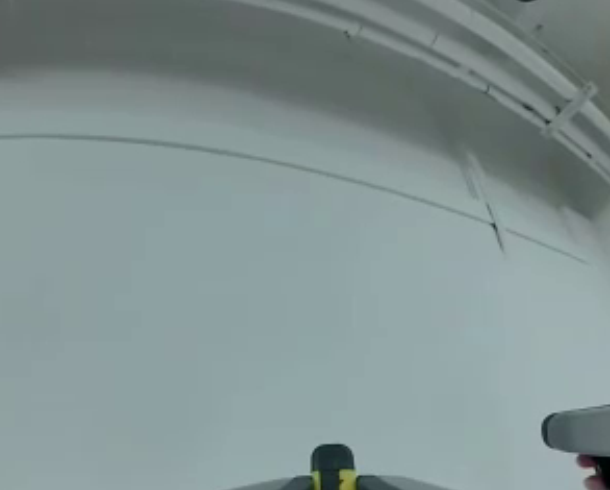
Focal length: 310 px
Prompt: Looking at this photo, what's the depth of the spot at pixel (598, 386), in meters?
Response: It's roughly 0.976 m from the lens.

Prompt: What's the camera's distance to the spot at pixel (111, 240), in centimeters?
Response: Roughly 77.9 cm from the viewpoint.

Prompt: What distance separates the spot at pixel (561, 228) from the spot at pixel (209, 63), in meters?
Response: Roughly 2.161 m in a straight line.

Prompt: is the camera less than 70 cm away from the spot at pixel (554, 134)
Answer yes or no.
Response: No.

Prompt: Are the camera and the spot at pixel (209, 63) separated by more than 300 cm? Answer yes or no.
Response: No.

